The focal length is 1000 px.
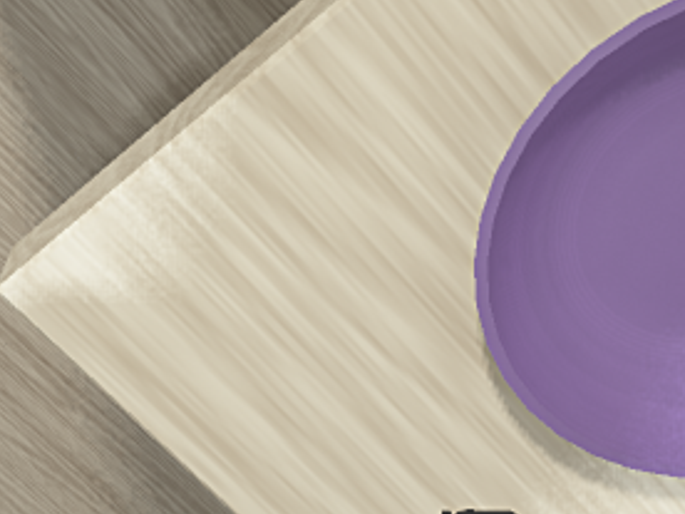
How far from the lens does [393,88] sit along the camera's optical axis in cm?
23.5

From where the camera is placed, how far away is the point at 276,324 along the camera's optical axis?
0.848 feet

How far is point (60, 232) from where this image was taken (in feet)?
0.80

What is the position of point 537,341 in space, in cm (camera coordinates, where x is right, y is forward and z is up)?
(4.6, 25.3, -2.0)

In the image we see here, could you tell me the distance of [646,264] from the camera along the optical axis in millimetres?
258

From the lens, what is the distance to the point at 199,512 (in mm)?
1194

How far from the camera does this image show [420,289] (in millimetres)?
258

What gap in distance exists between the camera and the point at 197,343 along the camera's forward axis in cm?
25.8

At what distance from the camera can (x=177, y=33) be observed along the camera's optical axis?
3.097ft

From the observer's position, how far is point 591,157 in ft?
0.80
